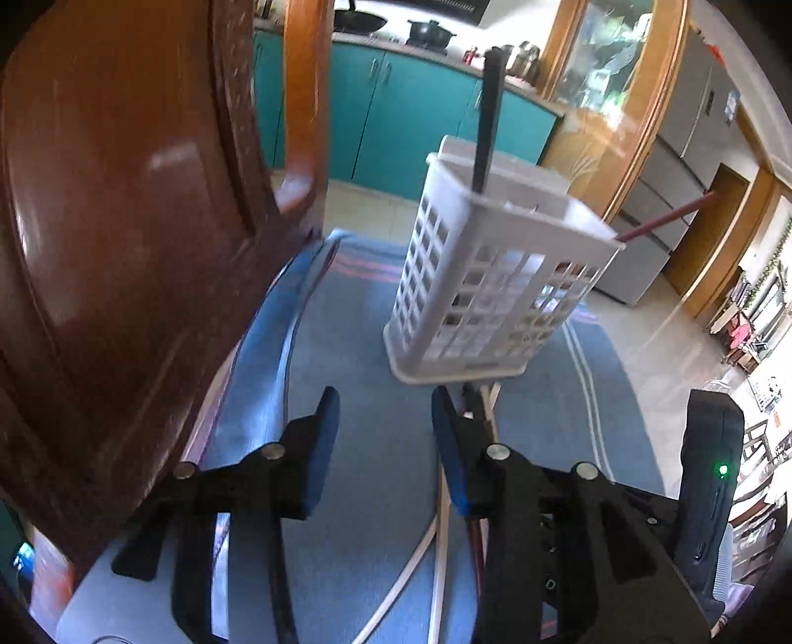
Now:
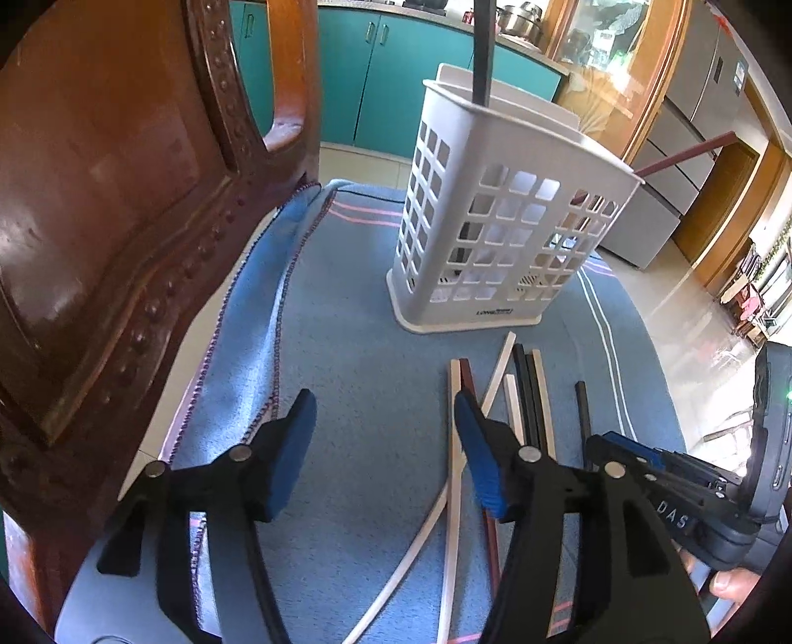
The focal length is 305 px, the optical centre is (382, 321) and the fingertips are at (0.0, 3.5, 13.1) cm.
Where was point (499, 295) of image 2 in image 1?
[486, 351]
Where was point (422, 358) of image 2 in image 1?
[416, 406]
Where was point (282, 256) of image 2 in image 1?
[289, 309]
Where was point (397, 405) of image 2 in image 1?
[393, 447]
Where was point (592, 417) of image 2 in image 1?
[570, 458]
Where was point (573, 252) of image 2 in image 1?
[555, 312]
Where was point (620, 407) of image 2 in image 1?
[598, 447]
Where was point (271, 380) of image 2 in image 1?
[279, 420]
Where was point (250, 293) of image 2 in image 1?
[259, 344]
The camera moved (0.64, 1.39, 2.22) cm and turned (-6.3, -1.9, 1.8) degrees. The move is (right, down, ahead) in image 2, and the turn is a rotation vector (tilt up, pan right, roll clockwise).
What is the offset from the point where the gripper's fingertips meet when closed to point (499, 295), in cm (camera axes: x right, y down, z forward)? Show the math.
Same point in image 1: (486, 351)
Lens distortion: too large to triangulate
Estimated depth ≈ 19.9 cm
Right of the camera ≈ 8.1 cm
Down from the camera ≈ -1.8 cm
Offset = (right, down, depth) - fingertips = (8.1, -1.8, 19.9) - (0.0, 3.5, 13.1) = (8.1, -5.3, 6.8) cm
Would the fingertips close on that exact spot? no
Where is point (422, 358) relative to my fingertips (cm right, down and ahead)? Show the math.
Same point in image 1: (416, 406)
Lens distortion: too large to triangulate
Estimated depth ≈ 19.8 cm
Right of the camera = (x - centre x) × depth / focal length = (422 - 382) × 19.8 / 305 = 2.6 cm
Down from the camera = (y - centre y) × depth / focal length = (358 - 321) × 19.8 / 305 = 2.4 cm
Offset = (right, down, depth) - fingertips = (2.6, 2.4, 19.8) - (0.0, 3.5, 13.1) = (2.6, -1.1, 6.7) cm
Would the fingertips close on that exact spot? no
